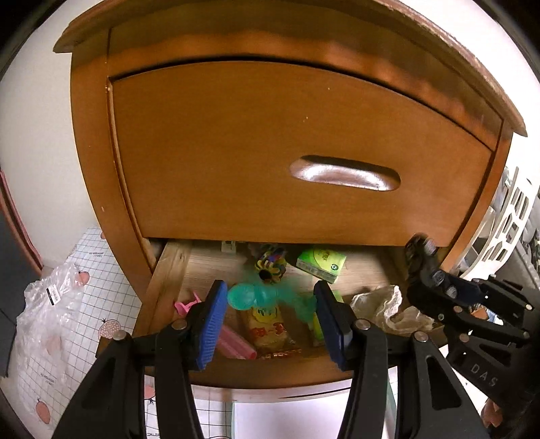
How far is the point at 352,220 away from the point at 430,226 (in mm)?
110

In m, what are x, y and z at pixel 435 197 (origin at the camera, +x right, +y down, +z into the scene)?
(0.171, -0.037, 0.160)

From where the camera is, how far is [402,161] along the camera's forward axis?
0.14 metres

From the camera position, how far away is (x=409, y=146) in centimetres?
13.0

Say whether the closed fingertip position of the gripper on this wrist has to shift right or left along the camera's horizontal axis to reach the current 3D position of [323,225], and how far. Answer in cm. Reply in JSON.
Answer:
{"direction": "right", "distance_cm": 4.8}

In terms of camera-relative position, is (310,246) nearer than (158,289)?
No

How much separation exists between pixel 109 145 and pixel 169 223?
0.09 meters

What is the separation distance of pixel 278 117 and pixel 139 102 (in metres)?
0.10

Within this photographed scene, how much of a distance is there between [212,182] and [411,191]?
0.574 ft

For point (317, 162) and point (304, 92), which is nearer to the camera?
point (304, 92)

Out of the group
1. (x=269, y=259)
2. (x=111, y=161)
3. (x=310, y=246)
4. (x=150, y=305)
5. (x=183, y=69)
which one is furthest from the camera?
(x=310, y=246)

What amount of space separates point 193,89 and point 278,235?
137mm

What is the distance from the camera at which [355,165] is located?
14.9 cm

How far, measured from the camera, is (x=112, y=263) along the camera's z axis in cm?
47.2

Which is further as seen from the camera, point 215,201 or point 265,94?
point 215,201

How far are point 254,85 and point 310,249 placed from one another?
0.780ft

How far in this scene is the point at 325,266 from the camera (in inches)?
10.95

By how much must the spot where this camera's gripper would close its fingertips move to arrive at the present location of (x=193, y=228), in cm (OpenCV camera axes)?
(-6.7, -3.9, 4.5)

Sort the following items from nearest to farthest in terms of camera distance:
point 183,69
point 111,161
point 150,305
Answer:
point 183,69, point 111,161, point 150,305

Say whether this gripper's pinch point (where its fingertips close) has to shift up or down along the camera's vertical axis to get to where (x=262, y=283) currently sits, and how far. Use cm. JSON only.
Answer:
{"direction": "down", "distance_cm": 2.8}

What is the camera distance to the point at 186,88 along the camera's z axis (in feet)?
0.34

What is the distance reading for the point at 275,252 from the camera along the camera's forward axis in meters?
0.27

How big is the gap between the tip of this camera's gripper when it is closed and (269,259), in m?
0.13

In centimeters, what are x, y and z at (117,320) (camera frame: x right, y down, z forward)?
(-34.7, 20.0, 35.0)

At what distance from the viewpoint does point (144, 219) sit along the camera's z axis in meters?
0.17

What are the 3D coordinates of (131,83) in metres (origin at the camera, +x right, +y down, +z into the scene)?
(-0.095, -0.103, 0.091)

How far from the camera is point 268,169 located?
145 mm
